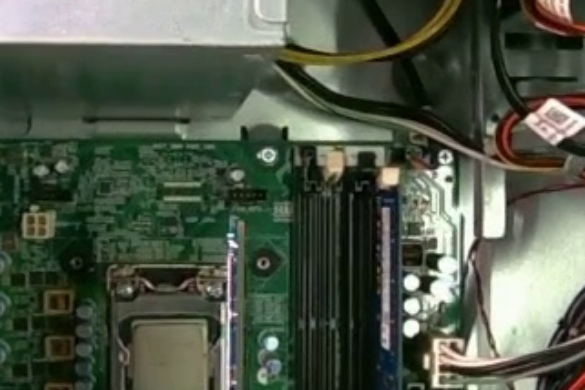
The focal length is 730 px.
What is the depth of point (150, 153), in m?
0.292
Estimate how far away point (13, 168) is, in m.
0.290
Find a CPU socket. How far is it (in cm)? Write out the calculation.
Pixel: (170, 379)
Endpoints: (111, 349), (220, 347)
Size in pixels = √((220 − 111)² + (349 − 347)²) = 109 px
True size ≈ 4.3 cm
Distance from the camera = focal length × true size / size in pixels = 730 × 4.3 / 109 = 28.8 cm
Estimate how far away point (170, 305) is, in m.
0.286
